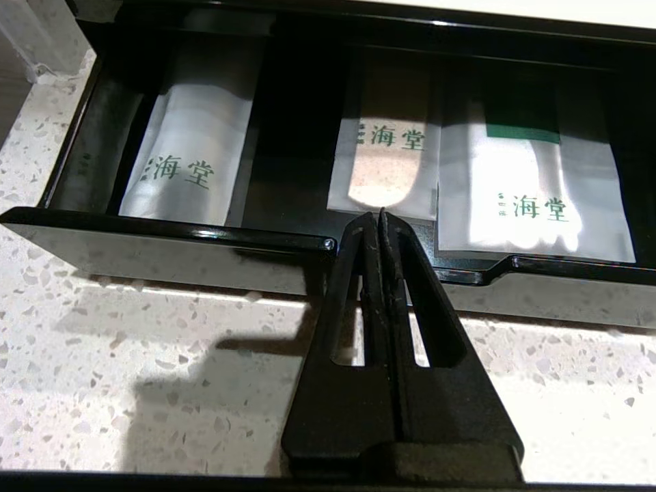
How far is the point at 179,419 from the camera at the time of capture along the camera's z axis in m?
0.143

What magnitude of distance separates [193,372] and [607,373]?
14.3 centimetres

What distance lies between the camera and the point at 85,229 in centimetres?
11.8

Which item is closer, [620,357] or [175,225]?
[175,225]

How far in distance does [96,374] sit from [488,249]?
13.7cm

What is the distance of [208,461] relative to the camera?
0.138 metres

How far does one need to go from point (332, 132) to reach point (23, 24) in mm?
129

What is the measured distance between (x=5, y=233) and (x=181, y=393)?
94 millimetres

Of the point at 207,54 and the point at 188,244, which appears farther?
the point at 207,54

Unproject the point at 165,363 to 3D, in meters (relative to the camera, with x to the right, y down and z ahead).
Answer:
(-0.055, 0.040, 0.151)

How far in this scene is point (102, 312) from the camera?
15.8 centimetres

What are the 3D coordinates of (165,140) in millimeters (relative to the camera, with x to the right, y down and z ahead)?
(-55, -36, 153)

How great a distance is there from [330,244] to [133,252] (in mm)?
58

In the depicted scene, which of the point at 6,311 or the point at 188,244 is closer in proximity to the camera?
the point at 188,244

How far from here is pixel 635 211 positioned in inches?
6.43

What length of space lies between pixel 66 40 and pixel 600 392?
0.824ft

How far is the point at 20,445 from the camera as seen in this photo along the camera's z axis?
0.140 metres

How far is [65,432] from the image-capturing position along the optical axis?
142mm

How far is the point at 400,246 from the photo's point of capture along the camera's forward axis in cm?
11.5

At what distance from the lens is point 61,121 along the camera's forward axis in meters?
0.193

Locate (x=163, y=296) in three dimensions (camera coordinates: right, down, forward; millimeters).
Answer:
(-59, 18, 161)
